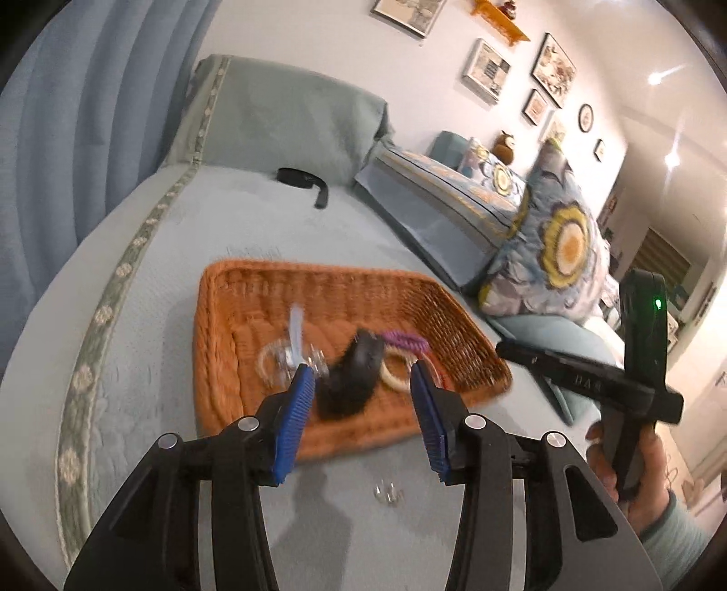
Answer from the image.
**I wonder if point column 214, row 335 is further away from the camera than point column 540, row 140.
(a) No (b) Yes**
a

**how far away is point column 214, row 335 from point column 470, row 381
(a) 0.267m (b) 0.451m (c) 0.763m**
a

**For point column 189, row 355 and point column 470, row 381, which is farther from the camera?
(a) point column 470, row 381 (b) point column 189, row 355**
a

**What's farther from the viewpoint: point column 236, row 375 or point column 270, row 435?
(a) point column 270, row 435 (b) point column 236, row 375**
b

